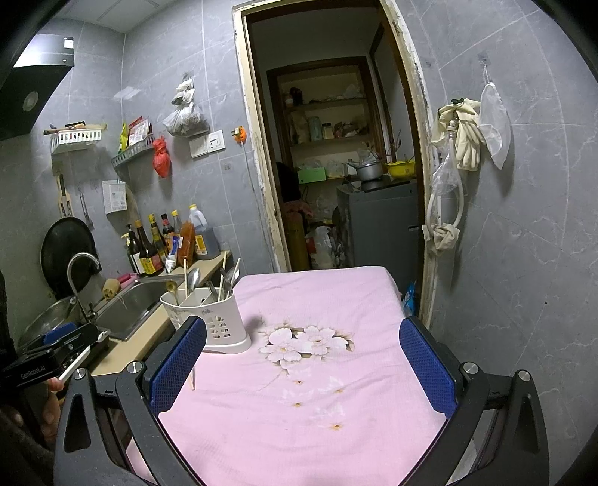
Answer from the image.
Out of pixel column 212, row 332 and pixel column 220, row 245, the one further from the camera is pixel column 220, row 245.
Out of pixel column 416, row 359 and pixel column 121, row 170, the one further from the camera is pixel column 121, row 170.
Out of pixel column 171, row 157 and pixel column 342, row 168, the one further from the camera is pixel column 342, row 168.
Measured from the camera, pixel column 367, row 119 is 74.1 in away.
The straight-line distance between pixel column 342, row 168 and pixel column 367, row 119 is 22.4 in.
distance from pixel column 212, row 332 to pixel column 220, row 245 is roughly 27.3 in
